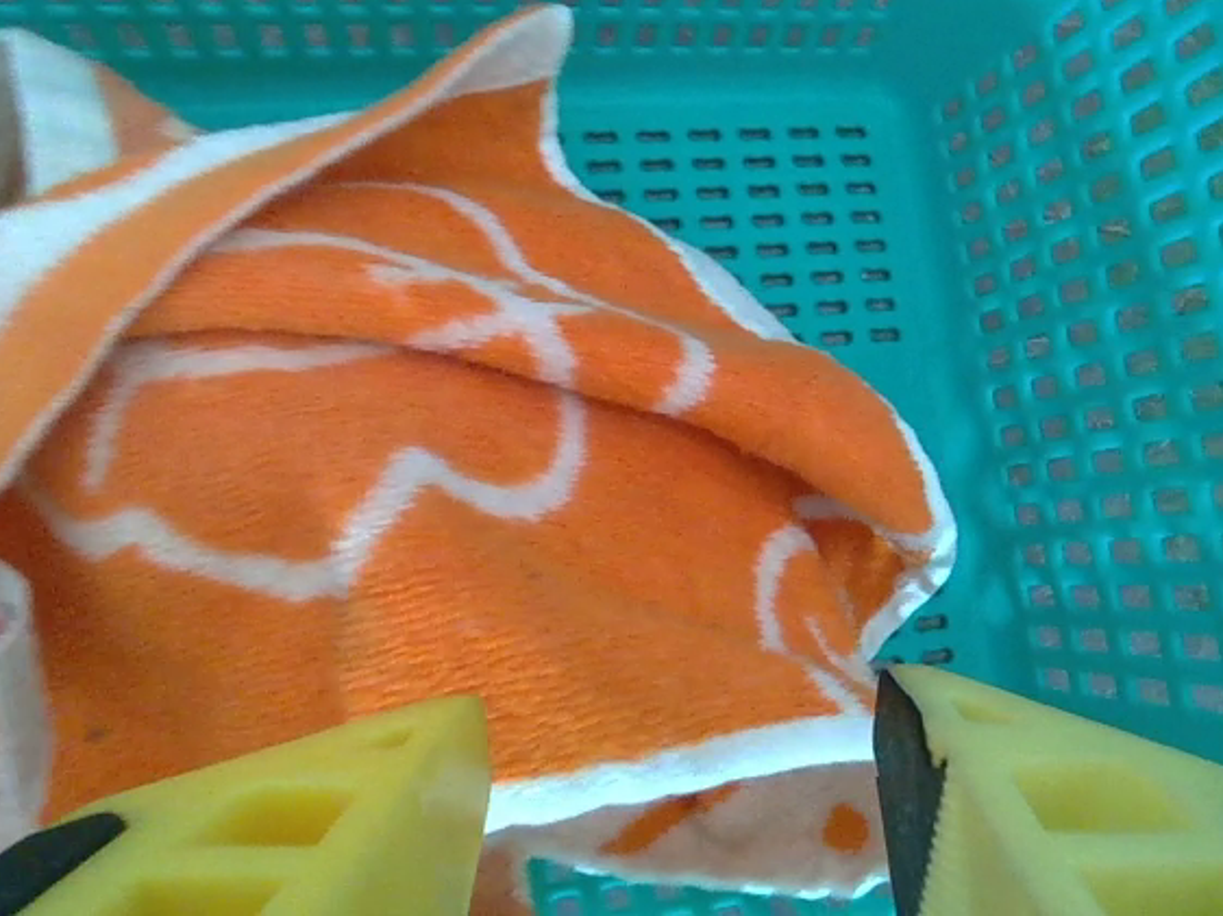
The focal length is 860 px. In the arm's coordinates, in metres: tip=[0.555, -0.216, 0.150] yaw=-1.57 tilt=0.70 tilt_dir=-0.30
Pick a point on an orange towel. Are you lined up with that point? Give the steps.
Orange towel: at (418, 547)
Going straight down, the gripper lands at: (624, 675)
Error right in the picture ≈ -0.031 m
Error up in the picture ≈ 0.020 m
Picture right, in the arm's axes = (cos(yaw), sin(yaw)) = (cos(-1.57), sin(-1.57)) = (0.001, -1.000)
Picture up, in the arm's axes = (-sin(yaw), cos(yaw)) = (1.000, 0.001)
Move = error right · picture right + error up · picture up = -0.031 · (0.001, -1.000) + 0.020 · (1.000, 0.001) = (0.020, 0.031) m
New position = tip + move = (0.555, -0.216) + (0.020, 0.031) = (0.575, -0.185) m
Length of the move = √(0.020² + 0.031²) = 0.037 m
Lined up (within 0.02 m)? 0.037 ≥ 0.02, so no
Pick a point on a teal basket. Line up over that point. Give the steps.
Teal basket: at (1115, 307)
Going straight down, the gripper lands at: (624, 675)
Error right in the picture ≈ 0.121 m
Error up in the picture ≈ 0.075 m
Picture right, in the arm's axes = (cos(yaw), sin(yaw)) = (cos(-1.57), sin(-1.57)) = (0.001, -1.000)
Picture up, in the arm's axes = (-sin(yaw), cos(yaw)) = (1.000, 0.001)
Move = error right · picture right + error up · picture up = 0.121 · (0.001, -1.000) + 0.075 · (1.000, 0.001) = (0.075, -0.121) m
New position = tip + move = (0.555, -0.216) + (0.075, -0.121) = (0.630, -0.337) m
Length of the move = √(0.075² + (-0.121)²) = 0.142 m
Lined up already (within 0.02 m)? 0.142 ≥ 0.02, so no
